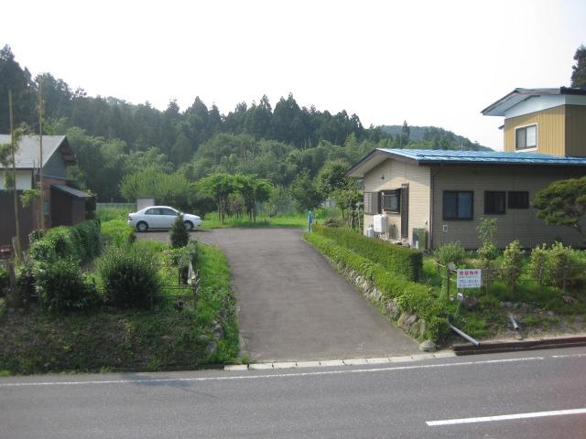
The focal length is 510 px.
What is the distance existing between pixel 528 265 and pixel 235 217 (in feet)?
71.6

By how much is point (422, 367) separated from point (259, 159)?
181ft

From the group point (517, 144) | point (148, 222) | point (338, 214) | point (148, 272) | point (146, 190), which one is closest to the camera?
point (148, 272)

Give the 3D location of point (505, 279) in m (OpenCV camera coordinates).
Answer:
(4.85, 1.37, 11.71)

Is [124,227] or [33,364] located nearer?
[33,364]

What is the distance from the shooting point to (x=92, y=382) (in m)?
8.45

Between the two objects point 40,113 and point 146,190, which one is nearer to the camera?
point 40,113

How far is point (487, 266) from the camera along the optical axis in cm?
1179

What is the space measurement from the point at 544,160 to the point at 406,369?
10999mm

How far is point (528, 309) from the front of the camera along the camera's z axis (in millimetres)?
11281

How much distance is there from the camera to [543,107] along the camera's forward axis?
20031mm

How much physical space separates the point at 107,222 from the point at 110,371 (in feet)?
79.3

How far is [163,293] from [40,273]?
250 cm

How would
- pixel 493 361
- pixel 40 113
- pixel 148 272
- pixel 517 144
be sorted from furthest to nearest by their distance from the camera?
pixel 517 144 > pixel 40 113 > pixel 148 272 > pixel 493 361

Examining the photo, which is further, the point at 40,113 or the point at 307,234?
the point at 307,234

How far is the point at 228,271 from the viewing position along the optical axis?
15547 mm

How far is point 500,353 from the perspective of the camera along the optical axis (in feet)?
32.5

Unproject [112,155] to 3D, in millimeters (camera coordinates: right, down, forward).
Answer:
(-19688, -7028, 56000)

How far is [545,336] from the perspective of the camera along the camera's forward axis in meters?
10.5

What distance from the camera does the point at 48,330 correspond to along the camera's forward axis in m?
10.0

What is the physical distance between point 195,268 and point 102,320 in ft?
14.9

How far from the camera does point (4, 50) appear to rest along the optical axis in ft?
170

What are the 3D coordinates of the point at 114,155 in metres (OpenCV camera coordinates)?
(-19.54, -6.98, 56.44)
